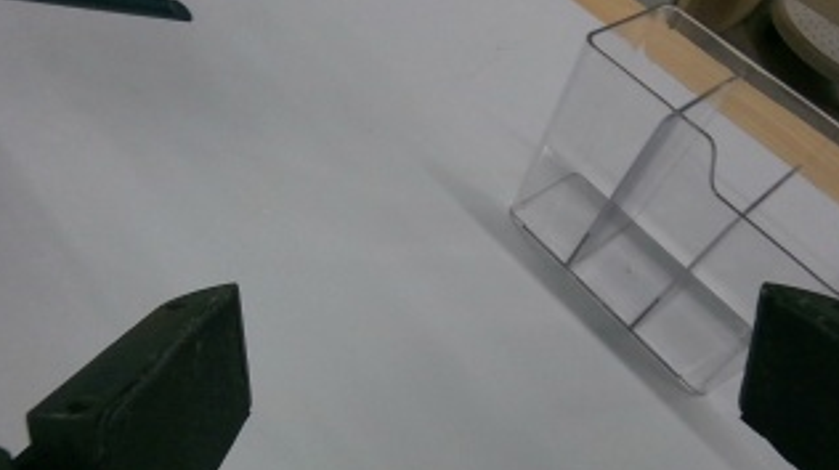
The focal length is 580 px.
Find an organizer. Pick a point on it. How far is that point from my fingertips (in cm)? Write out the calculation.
Where the fingertips would meet: at (487, 317), depth ≈ 11.2 cm
Organizer: at (702, 192), depth ≈ 20.3 cm
Ahead = object depth − fingertip depth = 20.3 − 11.2 = 9.1 cm
Right of the fingertips ≈ 8.3 cm
Down from the fingertips ≈ -3.7 cm
Straight-line distance = √(ahead² + right² + down²) = √(9.1² + 8.3² + (-3.7)²) = 12.9 cm
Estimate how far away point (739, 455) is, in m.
0.241
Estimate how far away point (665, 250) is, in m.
0.228
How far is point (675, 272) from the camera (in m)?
0.228
